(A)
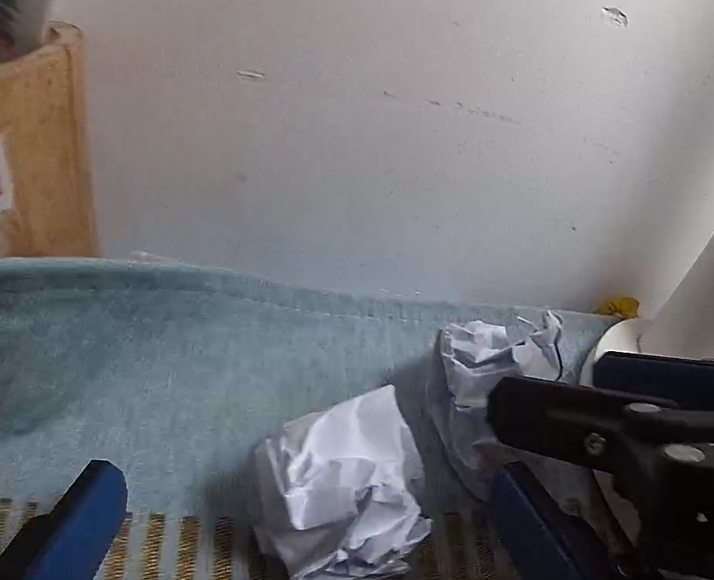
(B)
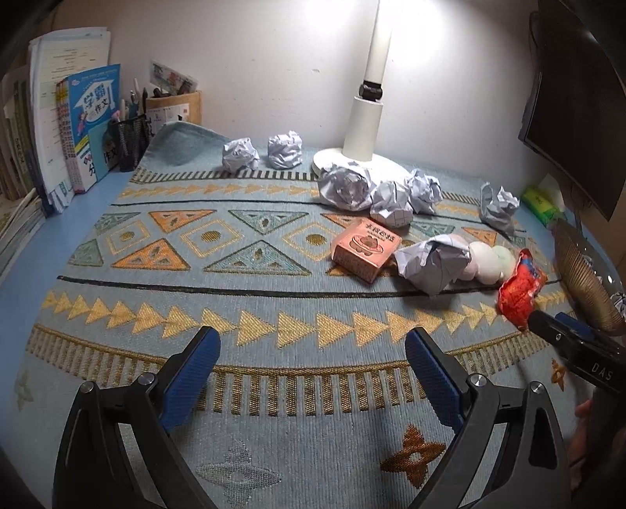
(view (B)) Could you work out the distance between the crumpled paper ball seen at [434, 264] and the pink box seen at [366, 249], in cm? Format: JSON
{"result_cm": 6}
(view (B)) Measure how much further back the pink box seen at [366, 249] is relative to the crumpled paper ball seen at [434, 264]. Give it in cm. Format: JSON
{"result_cm": 3}
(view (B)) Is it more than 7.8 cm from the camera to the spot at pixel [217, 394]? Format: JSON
{"result": true}
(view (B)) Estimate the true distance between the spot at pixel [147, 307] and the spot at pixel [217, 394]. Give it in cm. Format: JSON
{"result_cm": 9}
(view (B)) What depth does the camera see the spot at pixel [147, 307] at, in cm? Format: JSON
{"result_cm": 15}
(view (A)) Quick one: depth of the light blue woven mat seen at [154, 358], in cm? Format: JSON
{"result_cm": 15}
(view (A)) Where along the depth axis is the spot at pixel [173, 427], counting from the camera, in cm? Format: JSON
{"result_cm": 15}
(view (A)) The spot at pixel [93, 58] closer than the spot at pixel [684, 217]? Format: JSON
{"result": true}
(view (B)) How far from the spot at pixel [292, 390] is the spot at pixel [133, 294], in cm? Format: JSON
{"result_cm": 14}
